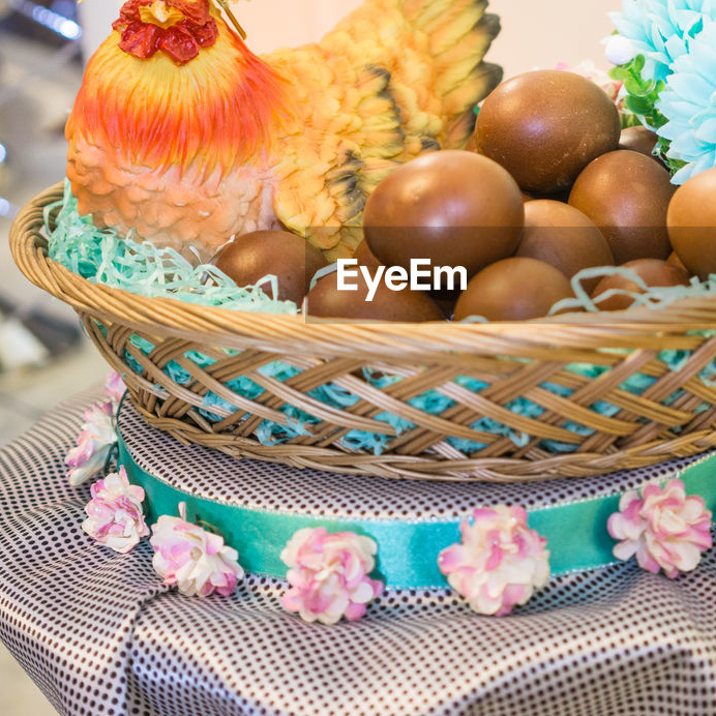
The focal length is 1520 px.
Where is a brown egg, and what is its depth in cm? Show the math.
Pixel: (445, 211)
Opposite edges: (365, 218), (521, 206)
Span in the image = √((521 - 365)² + (218 - 206)²) = 156 px
Actual span ≈ 5.5 cm
Depth = focal length · actual span / span in the image = 1520 · 5.5 / 156 = 53.6 cm
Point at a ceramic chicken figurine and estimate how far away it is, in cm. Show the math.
Pixel: (273, 110)
Opposite edges: (67, 157), (496, 34)
Span in the image = √((496 - 67)² + (157 - 34)²) = 446 px
Actual span ≈ 18.4 cm
Depth = focal length · actual span / span in the image = 1520 · 18.4 / 446 = 62.7 cm
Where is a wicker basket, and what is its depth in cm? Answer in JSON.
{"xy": [475, 356], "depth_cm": 48.0}
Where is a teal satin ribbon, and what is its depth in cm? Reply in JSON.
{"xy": [429, 539], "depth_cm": 50.5}
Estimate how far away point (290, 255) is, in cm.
58.1
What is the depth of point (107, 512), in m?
0.547
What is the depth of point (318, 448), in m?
0.516
